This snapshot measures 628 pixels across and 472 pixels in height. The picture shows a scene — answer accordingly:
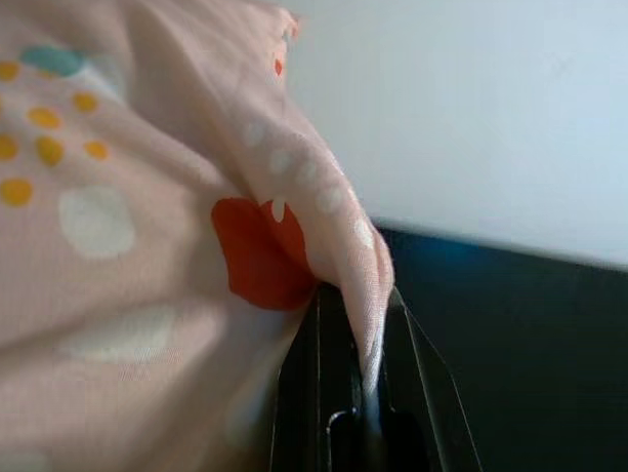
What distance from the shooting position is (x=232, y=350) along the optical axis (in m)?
0.088

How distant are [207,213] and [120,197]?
0.022 meters

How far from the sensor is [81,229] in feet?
0.299

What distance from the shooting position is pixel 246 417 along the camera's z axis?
0.078m

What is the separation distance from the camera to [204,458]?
0.073 m

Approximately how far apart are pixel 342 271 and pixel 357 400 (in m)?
0.024

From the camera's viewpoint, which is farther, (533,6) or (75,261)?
(533,6)

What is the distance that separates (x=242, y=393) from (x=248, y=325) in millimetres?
17

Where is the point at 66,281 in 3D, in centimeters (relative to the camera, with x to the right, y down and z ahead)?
(-5.0, 0.9, 8.4)

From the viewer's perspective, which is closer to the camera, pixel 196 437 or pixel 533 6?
pixel 196 437

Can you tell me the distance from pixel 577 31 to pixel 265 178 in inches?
20.08

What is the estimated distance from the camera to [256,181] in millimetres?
108

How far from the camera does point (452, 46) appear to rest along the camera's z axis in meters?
0.486

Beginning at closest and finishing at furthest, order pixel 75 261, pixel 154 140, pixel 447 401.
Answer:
pixel 447 401, pixel 75 261, pixel 154 140

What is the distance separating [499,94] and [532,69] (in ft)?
0.146

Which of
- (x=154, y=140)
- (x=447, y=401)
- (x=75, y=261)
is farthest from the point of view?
(x=154, y=140)

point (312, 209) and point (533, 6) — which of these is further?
point (533, 6)

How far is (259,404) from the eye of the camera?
0.258 feet

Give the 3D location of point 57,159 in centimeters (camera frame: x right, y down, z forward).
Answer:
(-6.0, -1.8, 9.7)

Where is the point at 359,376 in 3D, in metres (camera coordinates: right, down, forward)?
(0.008, 0.024, 0.072)

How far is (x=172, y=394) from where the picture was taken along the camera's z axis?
0.261ft

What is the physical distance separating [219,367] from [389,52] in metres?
0.496

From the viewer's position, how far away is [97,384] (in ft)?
0.247
